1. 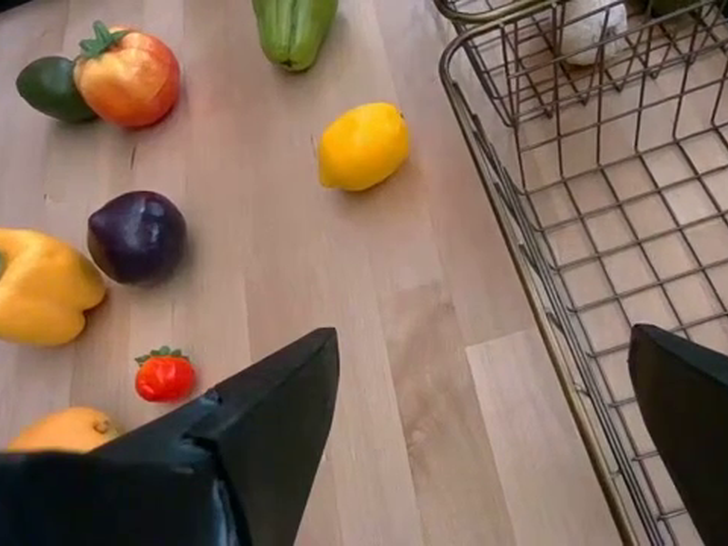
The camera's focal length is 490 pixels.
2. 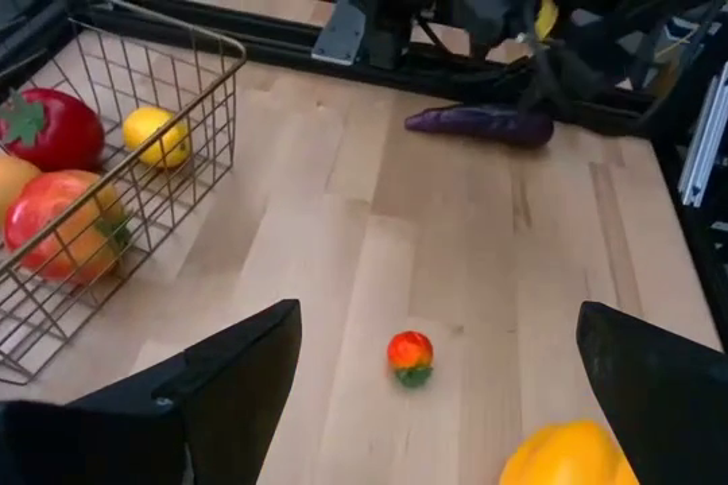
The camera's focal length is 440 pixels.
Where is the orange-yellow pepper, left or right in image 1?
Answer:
left
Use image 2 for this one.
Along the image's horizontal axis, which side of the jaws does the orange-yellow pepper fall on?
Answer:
right
